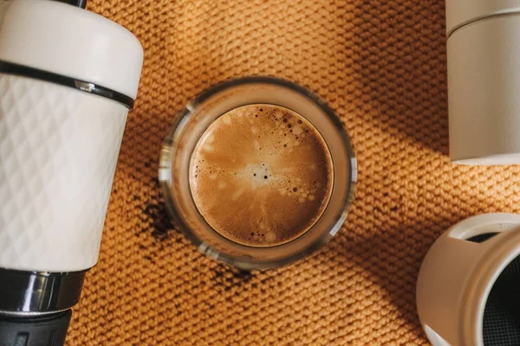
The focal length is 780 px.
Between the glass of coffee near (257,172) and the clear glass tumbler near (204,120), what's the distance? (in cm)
3 cm.
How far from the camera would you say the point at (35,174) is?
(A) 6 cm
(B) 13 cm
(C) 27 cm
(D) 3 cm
(C) 27 cm
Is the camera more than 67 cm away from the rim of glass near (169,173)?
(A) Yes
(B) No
(B) No
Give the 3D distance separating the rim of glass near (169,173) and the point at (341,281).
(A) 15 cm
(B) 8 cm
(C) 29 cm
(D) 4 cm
(B) 8 cm
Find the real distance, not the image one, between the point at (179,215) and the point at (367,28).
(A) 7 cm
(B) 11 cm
(B) 11 cm
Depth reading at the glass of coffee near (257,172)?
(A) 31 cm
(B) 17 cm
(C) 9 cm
(A) 31 cm
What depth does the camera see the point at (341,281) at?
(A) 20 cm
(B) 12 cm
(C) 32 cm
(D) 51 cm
(C) 32 cm
